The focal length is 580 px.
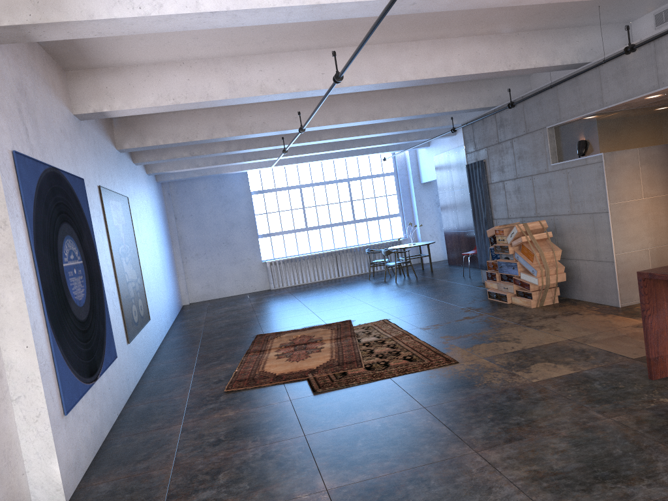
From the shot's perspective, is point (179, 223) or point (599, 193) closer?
point (599, 193)

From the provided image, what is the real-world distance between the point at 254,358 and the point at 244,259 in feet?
31.0

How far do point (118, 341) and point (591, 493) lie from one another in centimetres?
573

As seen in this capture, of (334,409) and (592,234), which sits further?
(592,234)

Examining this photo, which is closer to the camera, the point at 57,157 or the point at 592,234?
the point at 57,157

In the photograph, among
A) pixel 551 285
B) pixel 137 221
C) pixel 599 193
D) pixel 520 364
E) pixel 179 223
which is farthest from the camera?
pixel 179 223

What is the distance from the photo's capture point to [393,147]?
16.5 meters

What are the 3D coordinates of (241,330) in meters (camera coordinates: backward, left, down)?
(-10.90, 2.20, 1.27)

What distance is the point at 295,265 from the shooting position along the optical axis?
688 inches

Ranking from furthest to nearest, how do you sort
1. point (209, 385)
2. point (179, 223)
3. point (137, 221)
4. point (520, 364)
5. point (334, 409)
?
point (179, 223) > point (137, 221) > point (209, 385) > point (520, 364) > point (334, 409)

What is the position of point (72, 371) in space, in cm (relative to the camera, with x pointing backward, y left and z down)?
(-500, 247, 94)

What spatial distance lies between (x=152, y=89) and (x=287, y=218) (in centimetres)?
1074

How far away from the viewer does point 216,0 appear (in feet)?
14.1

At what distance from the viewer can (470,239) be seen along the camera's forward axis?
15.0 m

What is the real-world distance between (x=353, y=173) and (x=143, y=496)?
1460 cm

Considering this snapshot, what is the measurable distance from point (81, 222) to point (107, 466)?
8.72 feet

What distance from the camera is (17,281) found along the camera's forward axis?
13.7 ft

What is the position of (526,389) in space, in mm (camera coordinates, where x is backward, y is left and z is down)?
(-5307, -1546, 1158)

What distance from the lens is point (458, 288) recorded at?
39.3ft

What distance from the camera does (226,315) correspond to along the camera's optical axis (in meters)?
13.3

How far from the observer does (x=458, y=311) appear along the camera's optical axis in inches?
374

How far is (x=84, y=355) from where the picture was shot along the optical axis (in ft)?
17.9

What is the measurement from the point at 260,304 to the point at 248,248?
11.3 feet
